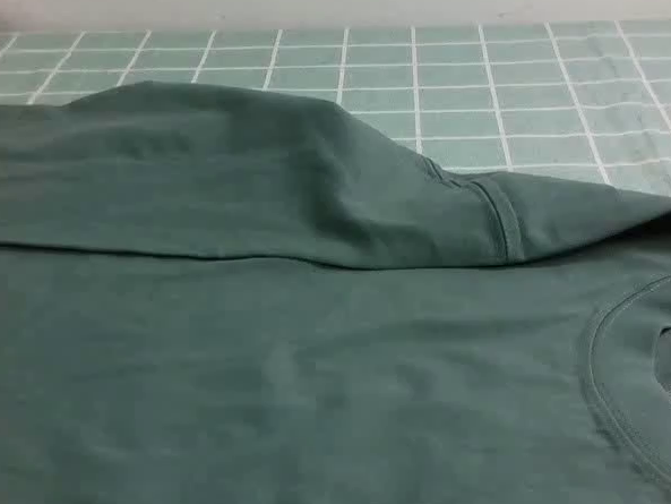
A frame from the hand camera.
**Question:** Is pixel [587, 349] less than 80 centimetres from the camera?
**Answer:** Yes

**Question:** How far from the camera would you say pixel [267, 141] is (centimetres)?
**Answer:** 54.0 centimetres

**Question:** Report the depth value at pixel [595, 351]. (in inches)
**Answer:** 15.7 inches

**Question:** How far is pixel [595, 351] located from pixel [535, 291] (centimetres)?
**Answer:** 4.8 centimetres

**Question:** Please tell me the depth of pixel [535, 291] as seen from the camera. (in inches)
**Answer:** 17.3 inches

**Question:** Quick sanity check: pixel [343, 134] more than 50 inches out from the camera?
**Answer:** No

